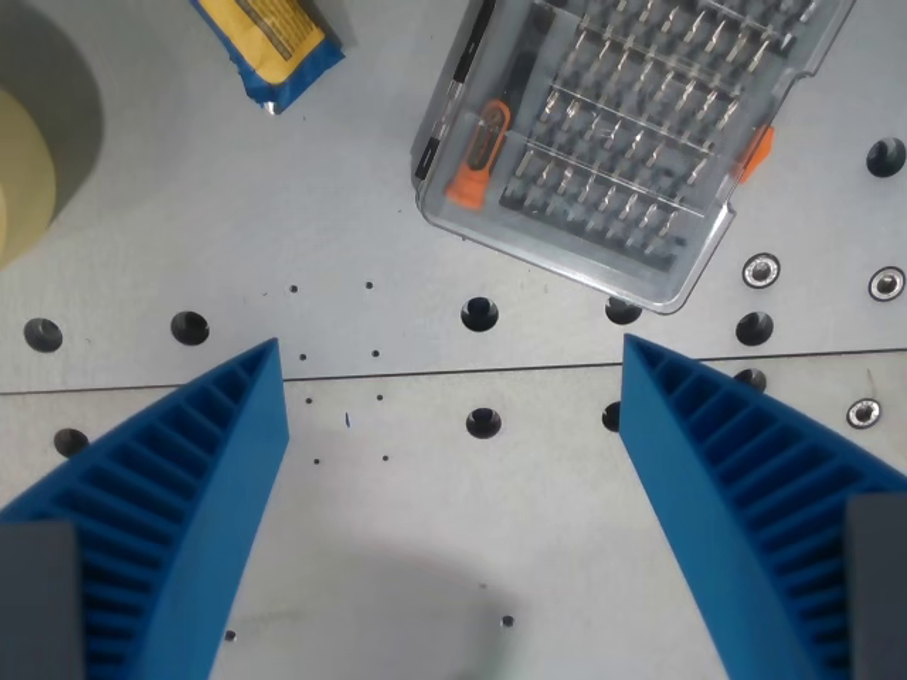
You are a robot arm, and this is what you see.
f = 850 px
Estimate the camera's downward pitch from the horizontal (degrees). 66 deg.
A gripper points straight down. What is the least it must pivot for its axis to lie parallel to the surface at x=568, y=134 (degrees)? 90 deg.
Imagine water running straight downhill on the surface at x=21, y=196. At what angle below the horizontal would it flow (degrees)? 88 deg.
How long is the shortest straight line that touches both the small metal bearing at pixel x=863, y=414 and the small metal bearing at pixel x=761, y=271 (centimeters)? 8 centimeters.
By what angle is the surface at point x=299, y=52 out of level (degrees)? 39 deg.
